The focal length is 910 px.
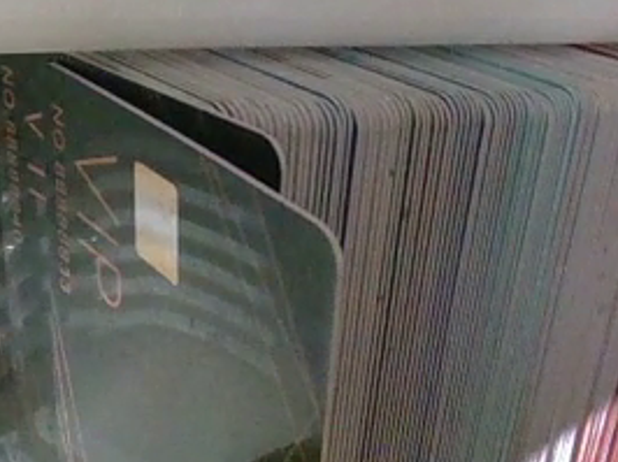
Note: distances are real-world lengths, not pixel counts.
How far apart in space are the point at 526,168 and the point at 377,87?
0.074ft

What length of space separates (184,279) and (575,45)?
0.07m

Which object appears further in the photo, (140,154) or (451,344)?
(451,344)

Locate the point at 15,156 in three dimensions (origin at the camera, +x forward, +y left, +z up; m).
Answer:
(0.117, 0.039, 0.010)

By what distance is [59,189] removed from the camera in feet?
0.36

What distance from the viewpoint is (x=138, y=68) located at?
0.10 meters

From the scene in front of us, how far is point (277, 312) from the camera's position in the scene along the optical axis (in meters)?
0.08

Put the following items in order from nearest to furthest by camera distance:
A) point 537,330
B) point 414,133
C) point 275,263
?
point 275,263 < point 414,133 < point 537,330

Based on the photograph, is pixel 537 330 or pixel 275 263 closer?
pixel 275 263

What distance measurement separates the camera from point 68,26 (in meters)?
0.09

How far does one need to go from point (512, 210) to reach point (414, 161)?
0.73 inches

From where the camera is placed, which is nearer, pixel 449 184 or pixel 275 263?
pixel 275 263

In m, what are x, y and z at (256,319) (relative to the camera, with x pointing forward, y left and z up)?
(0.085, 0.005, -0.008)

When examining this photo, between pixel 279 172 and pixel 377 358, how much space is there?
0.106 ft

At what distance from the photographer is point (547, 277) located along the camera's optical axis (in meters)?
0.12

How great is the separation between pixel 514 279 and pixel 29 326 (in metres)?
0.07

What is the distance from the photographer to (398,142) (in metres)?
0.10

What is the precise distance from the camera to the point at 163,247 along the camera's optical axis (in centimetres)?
9.4

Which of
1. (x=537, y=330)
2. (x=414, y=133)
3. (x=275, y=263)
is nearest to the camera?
(x=275, y=263)

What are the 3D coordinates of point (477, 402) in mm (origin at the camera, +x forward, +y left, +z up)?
(127, -23, -23)

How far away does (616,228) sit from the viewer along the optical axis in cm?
12.7

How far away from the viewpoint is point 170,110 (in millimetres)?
92

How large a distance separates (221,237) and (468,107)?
3.5 cm
